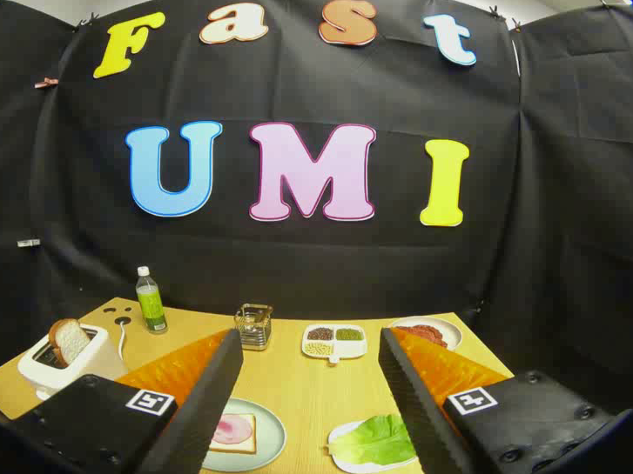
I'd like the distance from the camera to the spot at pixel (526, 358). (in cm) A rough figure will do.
About 77 centimeters.
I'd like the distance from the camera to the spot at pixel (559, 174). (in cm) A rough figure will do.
About 71 centimeters.
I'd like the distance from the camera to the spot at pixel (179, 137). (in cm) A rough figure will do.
About 74 centimeters.
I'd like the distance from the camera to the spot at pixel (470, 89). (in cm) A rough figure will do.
About 76 centimeters.
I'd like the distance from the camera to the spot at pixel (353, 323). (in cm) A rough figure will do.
About 80 centimeters.
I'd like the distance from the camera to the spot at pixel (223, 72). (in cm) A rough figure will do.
About 70 centimeters.
